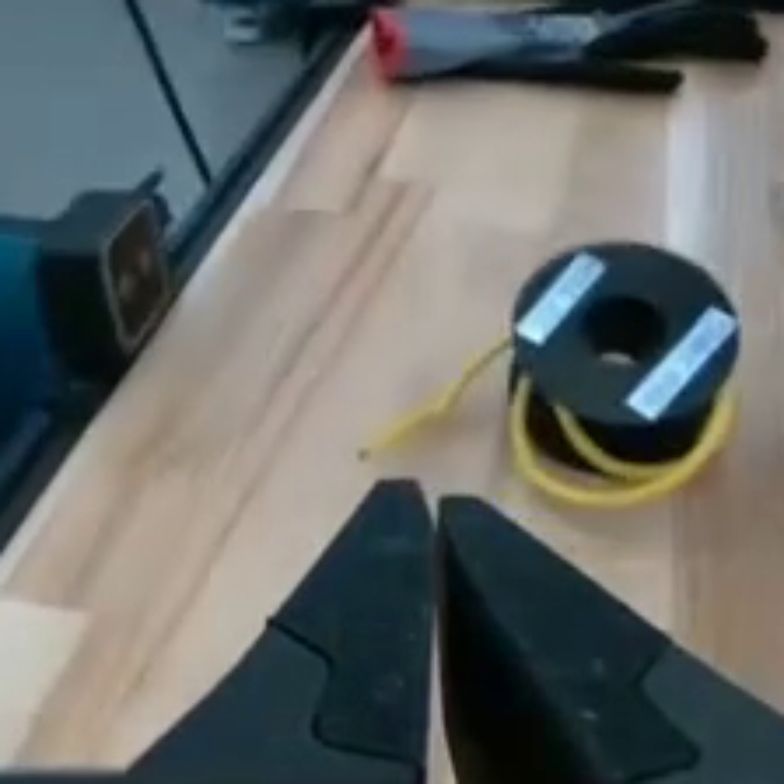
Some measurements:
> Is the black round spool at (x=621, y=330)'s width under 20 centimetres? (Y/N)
Y
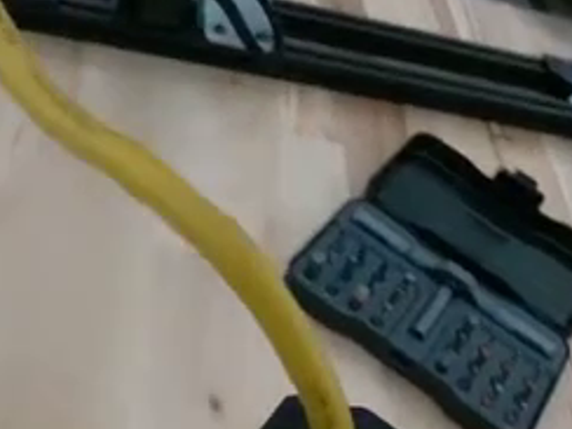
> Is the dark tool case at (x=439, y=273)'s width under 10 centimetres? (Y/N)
N
